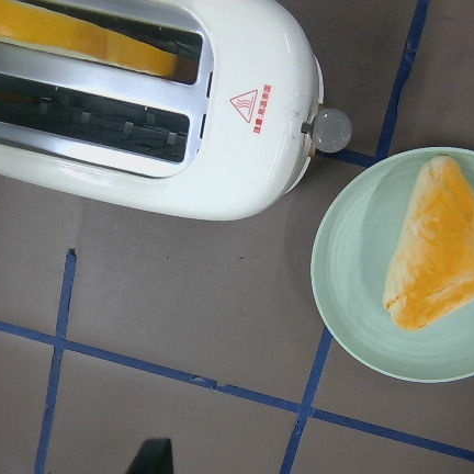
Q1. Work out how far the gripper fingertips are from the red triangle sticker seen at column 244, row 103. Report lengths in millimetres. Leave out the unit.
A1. 184

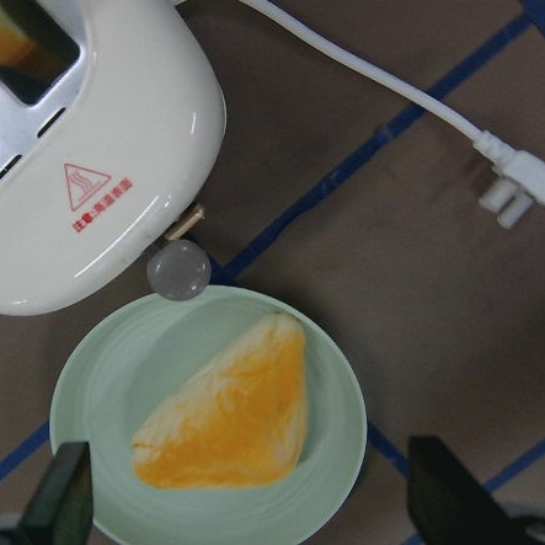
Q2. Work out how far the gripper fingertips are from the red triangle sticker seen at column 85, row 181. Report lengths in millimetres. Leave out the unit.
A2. 101

